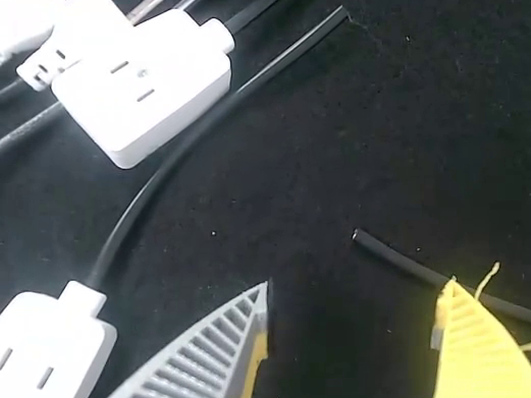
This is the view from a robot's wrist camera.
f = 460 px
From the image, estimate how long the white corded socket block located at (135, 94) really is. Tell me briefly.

Approximately 2.2 inches.

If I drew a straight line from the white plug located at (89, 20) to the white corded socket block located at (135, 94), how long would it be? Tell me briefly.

It comes to 1.3 inches.

